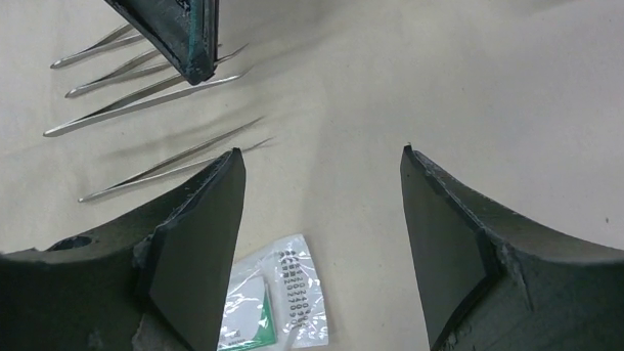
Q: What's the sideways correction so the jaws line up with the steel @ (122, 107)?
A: Left: 12.4 cm
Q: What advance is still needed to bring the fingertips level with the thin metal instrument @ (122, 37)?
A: 13.2 cm
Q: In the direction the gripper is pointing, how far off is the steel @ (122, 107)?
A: 9.1 cm
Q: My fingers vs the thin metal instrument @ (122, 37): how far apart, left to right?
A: Left: 12.9 cm
